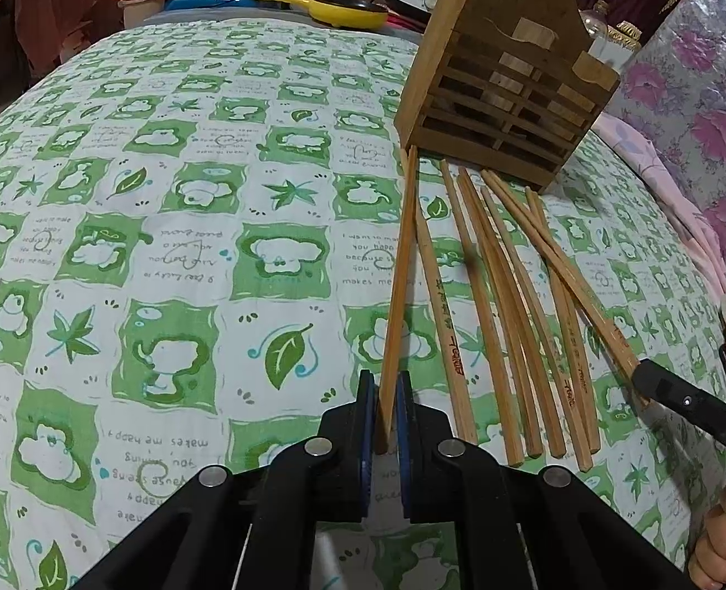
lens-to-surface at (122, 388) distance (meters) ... 0.099
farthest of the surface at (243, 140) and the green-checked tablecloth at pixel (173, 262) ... surface at (243, 140)
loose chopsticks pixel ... (522, 318)
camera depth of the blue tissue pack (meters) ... No blue tissue pack visible.
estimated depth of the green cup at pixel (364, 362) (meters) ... Green cup not visible.
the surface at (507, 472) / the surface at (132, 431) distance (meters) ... 0.119
